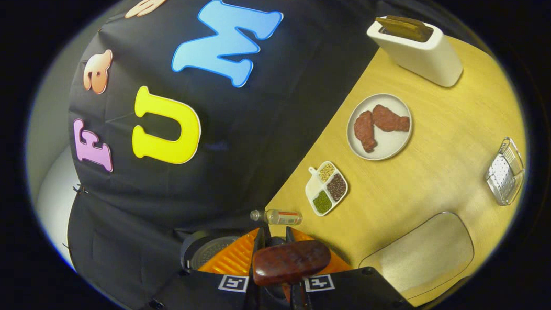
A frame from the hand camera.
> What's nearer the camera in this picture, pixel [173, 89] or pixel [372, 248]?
pixel [372, 248]
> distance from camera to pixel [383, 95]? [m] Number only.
0.377
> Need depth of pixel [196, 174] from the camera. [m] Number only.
0.670
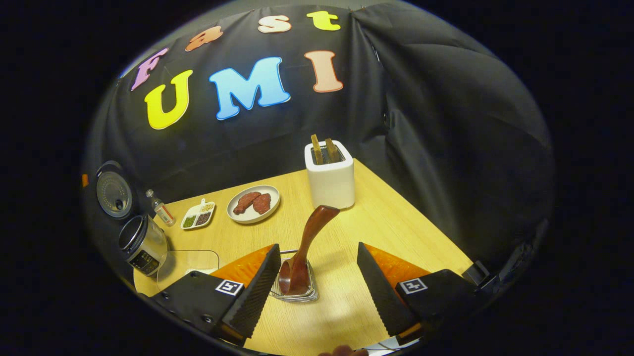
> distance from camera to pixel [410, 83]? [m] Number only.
0.558
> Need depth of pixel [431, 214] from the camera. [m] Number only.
0.661
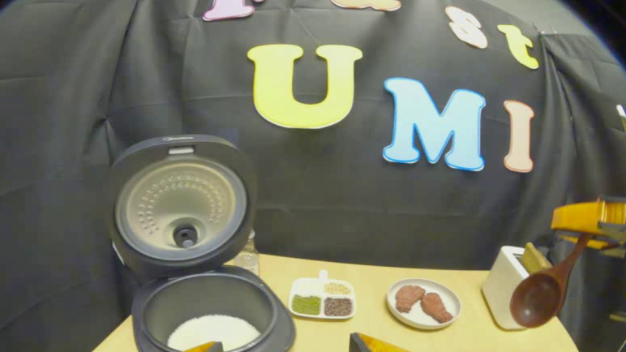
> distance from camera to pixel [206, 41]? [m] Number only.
0.733
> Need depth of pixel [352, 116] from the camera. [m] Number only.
0.783
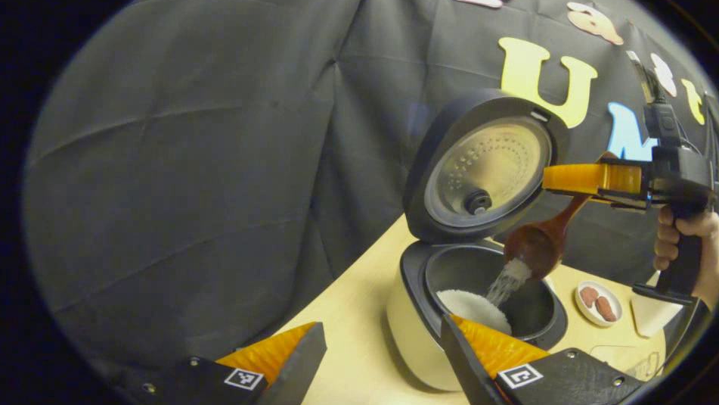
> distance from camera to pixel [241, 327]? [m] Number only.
0.724
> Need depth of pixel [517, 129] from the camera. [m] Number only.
0.242
